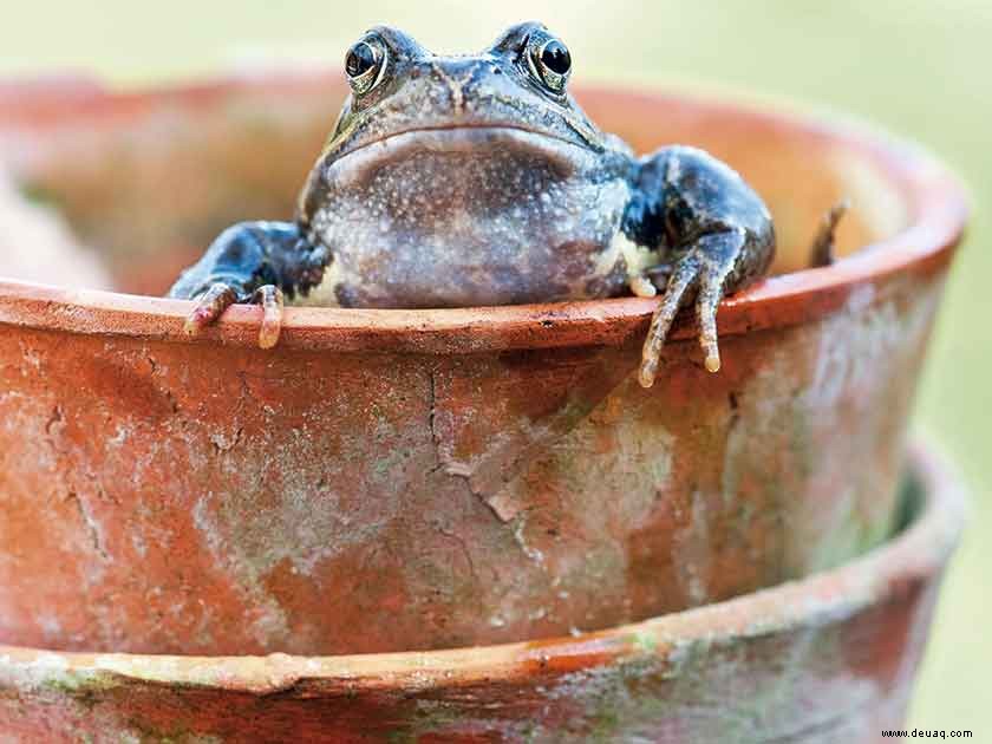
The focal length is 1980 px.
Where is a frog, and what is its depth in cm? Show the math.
Location: (490, 201)
Edges: (221, 234), (764, 206)
Size in pixels = sqrt((764 - 221)^2 + (234 - 206)^2) = 544 px
Actual size ≈ 4.6 cm
Depth = focal length * actual size / size in pixels = 1980 * 4.6 / 544 = 16.7 cm
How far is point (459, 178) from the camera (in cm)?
16.3
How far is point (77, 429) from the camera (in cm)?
15.9
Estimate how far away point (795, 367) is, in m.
0.168
